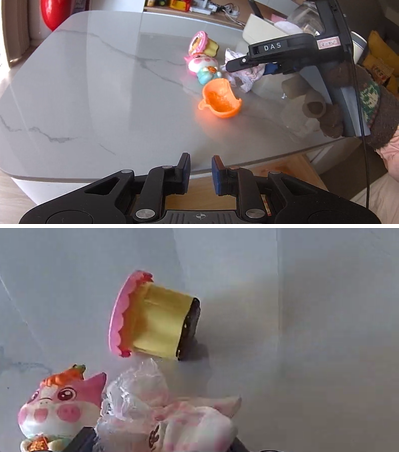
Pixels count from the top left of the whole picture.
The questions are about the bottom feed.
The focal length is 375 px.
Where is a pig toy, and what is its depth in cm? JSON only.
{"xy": [53, 410], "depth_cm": 17.5}
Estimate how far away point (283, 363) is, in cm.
20.0
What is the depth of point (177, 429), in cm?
11.8
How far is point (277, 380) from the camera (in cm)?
19.3
